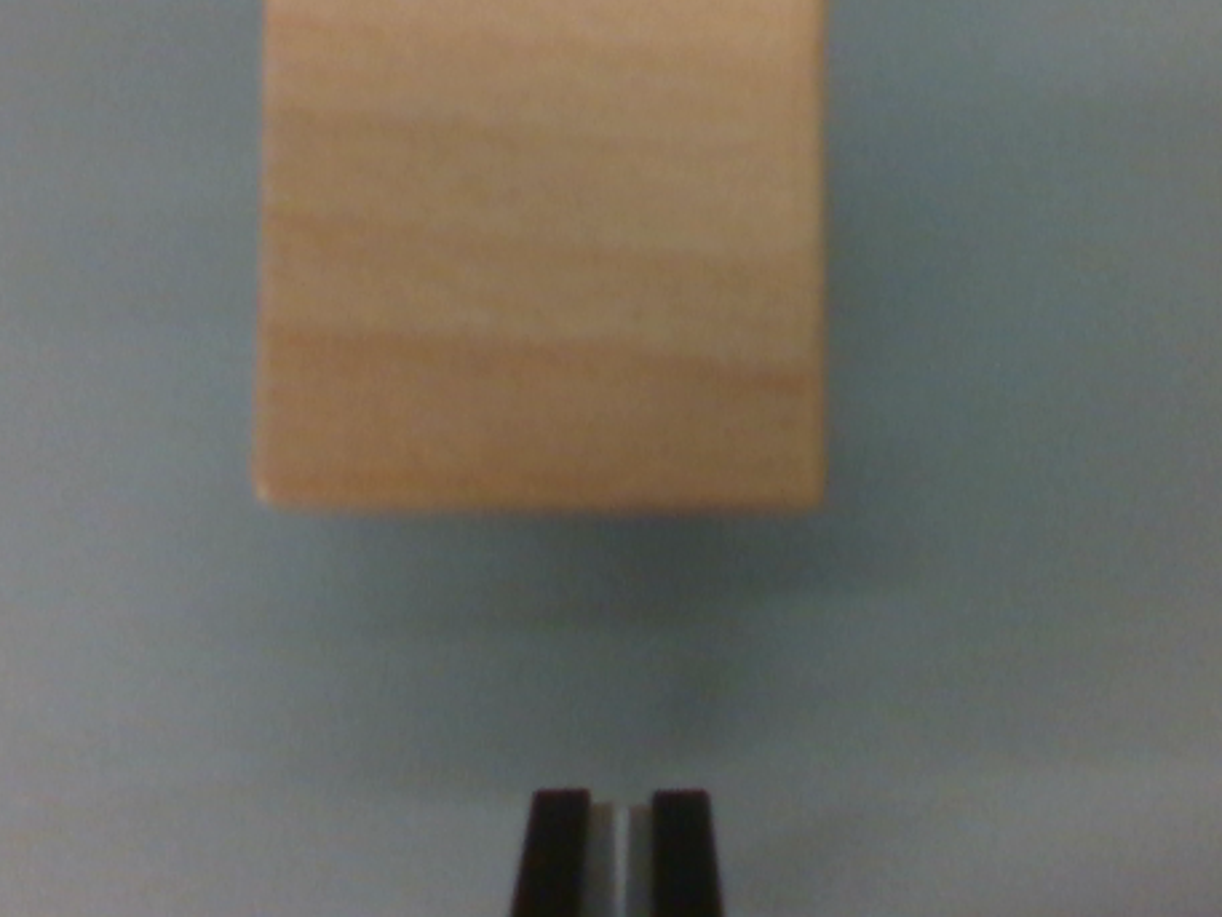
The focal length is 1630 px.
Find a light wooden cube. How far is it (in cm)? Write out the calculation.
Location: (541, 233)
Endpoints: (263, 222), (821, 236)
Size in the image = √((821 − 263)² + (236 − 222)²) = 558 px
Real size ≈ 4.4 cm
Depth = focal length × real size ÷ size in the image = 1630 × 4.4 ÷ 558 = 12.9 cm
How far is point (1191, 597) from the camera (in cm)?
17.6
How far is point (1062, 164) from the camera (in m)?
0.176
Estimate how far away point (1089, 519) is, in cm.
17.5
